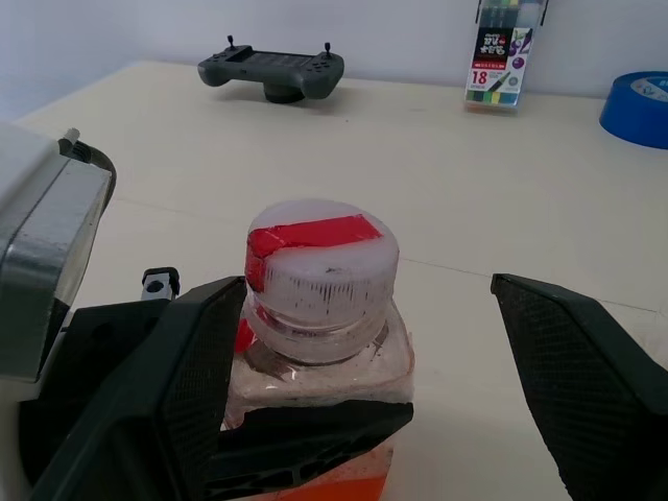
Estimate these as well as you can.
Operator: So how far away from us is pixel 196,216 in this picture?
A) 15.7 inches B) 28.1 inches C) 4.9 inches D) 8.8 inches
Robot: A) 15.7 inches
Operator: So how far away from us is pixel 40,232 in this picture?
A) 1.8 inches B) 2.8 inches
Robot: B) 2.8 inches
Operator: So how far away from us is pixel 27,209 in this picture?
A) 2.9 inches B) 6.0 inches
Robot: A) 2.9 inches
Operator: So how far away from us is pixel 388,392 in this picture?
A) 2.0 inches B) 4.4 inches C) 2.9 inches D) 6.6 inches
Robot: B) 4.4 inches
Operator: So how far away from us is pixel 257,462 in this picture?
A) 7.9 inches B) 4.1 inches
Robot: B) 4.1 inches
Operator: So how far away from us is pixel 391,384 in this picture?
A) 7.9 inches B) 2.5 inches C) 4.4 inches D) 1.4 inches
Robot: C) 4.4 inches
